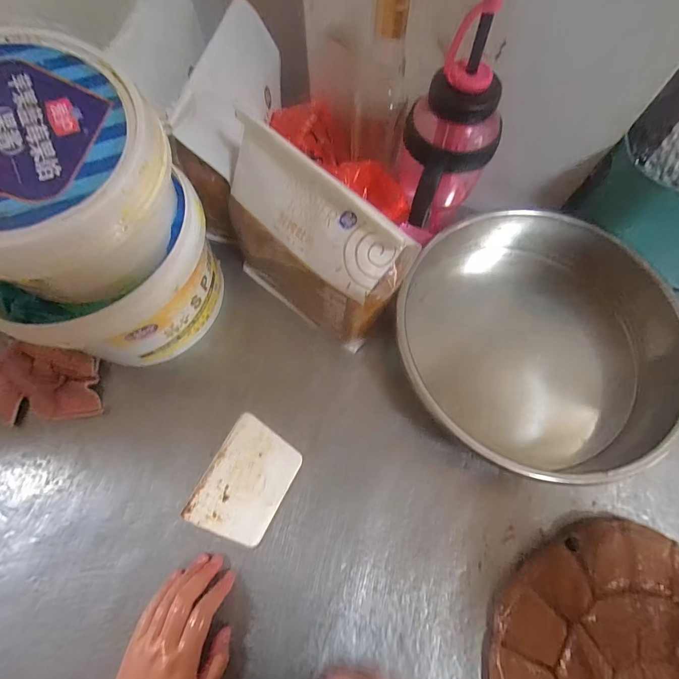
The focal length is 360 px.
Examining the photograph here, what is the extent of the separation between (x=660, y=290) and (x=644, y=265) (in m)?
0.036

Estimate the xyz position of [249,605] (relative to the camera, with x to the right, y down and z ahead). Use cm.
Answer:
(-9.5, 27.9, 37.7)

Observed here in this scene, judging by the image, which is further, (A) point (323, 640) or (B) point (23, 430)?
(B) point (23, 430)

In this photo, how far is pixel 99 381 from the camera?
0.451 meters

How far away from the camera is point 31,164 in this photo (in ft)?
0.879

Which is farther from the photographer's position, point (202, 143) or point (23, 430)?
point (23, 430)

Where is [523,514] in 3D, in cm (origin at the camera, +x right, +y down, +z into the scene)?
(20.9, 19.9, 40.7)

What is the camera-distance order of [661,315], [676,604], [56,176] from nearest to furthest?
[56,176], [676,604], [661,315]

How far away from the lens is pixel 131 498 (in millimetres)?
411

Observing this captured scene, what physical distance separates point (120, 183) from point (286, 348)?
0.862 ft

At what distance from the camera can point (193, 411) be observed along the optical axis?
0.446 meters

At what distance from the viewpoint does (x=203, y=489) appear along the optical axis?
412 millimetres

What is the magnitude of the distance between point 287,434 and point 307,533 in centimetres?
11.0

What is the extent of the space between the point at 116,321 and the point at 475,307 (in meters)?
0.560

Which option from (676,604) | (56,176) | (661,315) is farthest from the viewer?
(661,315)

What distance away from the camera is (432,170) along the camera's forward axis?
36.9cm

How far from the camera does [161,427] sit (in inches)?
17.27

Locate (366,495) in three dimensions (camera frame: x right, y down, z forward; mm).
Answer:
(32, 180, 416)

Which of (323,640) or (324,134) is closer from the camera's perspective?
(323,640)

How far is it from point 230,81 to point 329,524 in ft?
1.672

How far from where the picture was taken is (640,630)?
0.344 m

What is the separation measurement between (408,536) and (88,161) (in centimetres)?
46.3

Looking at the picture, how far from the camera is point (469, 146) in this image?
382 mm
